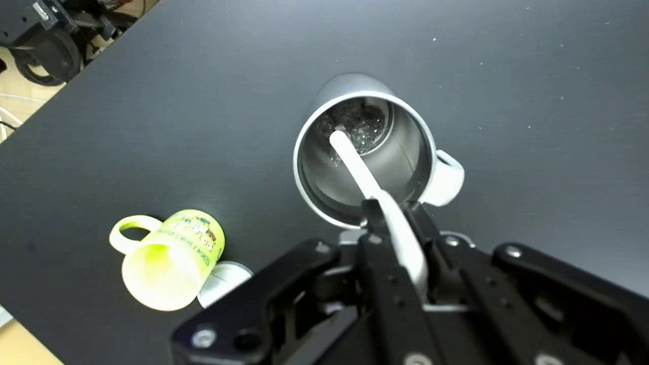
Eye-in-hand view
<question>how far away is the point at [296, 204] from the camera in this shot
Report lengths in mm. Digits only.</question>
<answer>477</answer>
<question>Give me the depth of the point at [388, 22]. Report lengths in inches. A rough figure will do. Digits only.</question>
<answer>16</answer>
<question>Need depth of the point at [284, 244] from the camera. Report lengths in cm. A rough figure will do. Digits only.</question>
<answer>50</answer>
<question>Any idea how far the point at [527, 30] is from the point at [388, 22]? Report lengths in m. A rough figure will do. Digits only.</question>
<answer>0.15</answer>
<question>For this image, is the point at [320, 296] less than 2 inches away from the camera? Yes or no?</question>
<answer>no</answer>
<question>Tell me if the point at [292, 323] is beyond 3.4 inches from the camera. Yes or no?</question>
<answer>yes</answer>
